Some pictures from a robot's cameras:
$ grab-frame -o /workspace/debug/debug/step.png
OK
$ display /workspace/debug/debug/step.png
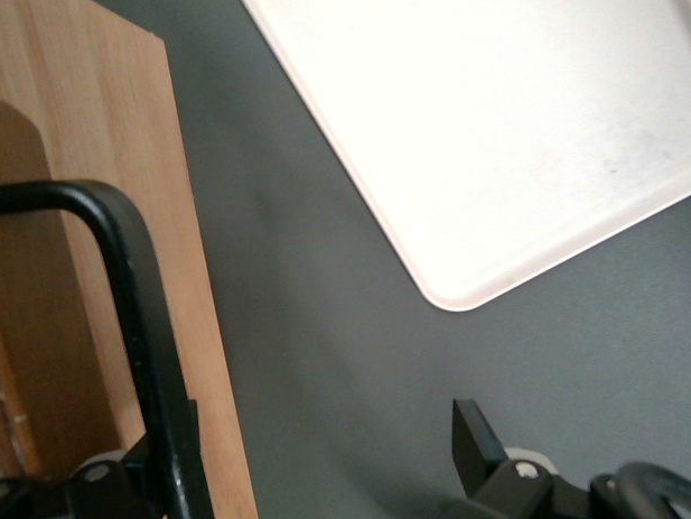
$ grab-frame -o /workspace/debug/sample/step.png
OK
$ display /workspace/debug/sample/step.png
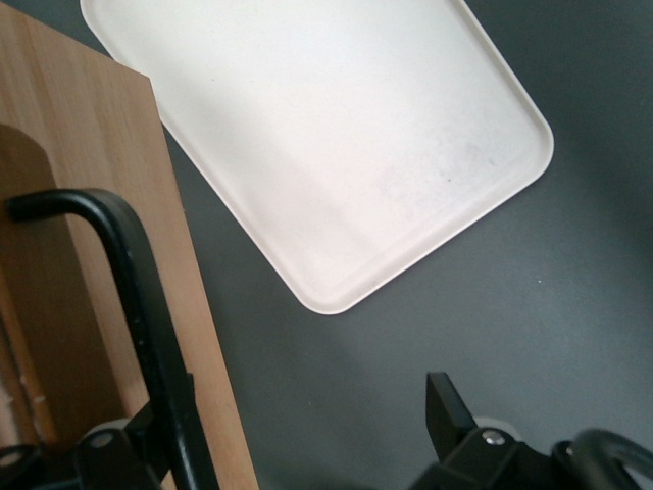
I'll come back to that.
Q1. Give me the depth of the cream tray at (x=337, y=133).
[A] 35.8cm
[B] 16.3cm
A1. A

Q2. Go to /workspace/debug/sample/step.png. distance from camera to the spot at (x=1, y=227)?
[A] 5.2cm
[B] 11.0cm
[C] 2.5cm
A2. B

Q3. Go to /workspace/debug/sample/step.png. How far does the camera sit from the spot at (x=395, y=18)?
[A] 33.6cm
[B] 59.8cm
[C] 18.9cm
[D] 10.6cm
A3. A

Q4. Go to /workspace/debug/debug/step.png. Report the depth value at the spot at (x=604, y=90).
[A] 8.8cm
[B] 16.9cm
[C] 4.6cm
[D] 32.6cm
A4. D

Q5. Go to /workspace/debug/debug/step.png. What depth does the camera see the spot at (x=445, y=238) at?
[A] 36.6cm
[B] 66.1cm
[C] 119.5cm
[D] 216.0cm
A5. A

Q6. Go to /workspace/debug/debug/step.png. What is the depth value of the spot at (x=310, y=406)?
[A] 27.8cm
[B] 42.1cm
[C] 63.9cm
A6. B

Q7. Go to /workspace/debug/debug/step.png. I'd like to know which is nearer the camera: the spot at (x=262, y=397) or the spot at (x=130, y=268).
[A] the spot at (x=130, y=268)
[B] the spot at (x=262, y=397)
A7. A

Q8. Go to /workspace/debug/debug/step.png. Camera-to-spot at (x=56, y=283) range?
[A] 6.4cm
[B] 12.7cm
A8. B

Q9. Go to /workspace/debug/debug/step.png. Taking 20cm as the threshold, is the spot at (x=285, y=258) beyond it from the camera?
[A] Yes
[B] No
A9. A

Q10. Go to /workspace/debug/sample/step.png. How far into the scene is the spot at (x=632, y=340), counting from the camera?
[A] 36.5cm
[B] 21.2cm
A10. A

